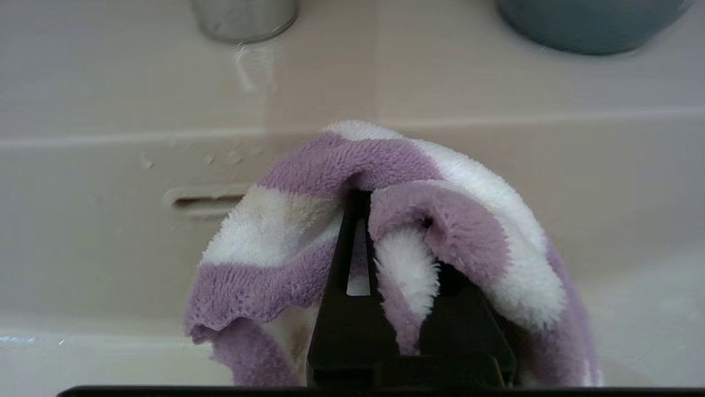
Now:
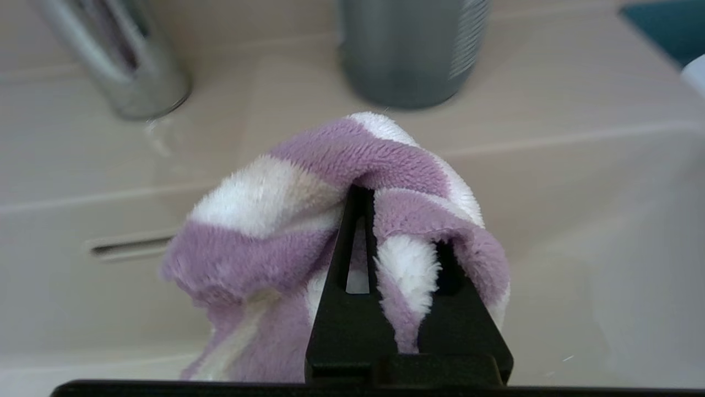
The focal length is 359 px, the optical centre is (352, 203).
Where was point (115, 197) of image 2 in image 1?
[209, 136]
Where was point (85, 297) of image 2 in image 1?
[150, 257]
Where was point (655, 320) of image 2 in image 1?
out of view
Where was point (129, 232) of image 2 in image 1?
[219, 183]
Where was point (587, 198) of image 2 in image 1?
out of view
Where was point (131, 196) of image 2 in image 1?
[229, 137]
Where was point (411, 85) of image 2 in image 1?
[595, 24]
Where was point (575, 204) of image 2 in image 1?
out of view
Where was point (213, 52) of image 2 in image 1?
out of view
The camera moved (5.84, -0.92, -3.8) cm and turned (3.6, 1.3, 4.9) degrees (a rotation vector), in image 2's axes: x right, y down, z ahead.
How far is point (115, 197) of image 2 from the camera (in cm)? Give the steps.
Match in image 1: (209, 136)
Lens distortion: small
Without the rotation = (209, 136) rotated by (-3.6, -1.3, -4.9) degrees = (197, 171)
Shift in x = 197 − 115 = 82 px
Pixels from centre = 197 − 352 = -155 px
Depth = (focal length × move right − pixels from centre × move ahead) / shift = (359 × 5.84 − (-155) × (-3.8)) / 82 = (2096.56 − 589) / 82 = 1507.56 / 82 = 18.4 cm
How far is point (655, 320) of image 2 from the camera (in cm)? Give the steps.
Match in image 1: out of view, so can't triangulate
Depth by eye ≈ 18.5 cm
